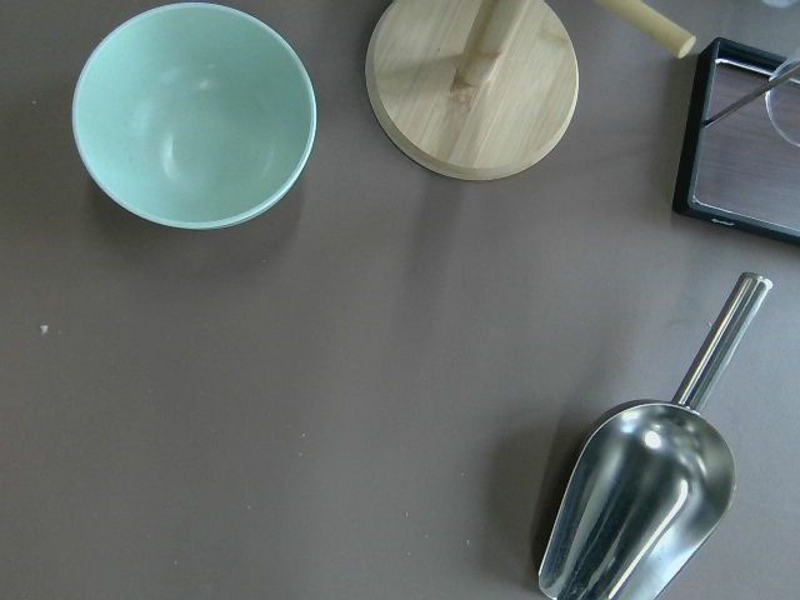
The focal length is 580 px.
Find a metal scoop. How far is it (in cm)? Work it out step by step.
Pixel: (651, 484)
Edges: (607, 420), (733, 463)
Size in the image = √((733 − 607)² + (463 − 420)²) = 133 px
Actual size ≈ 7.9 cm
Depth = focal length × actual size ÷ size in the image = 580 × 7.9 ÷ 133 = 34.5 cm
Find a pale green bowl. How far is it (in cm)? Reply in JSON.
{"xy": [195, 109], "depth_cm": 37.3}
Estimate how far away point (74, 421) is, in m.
0.354
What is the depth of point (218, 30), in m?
0.345
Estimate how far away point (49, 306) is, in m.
0.361
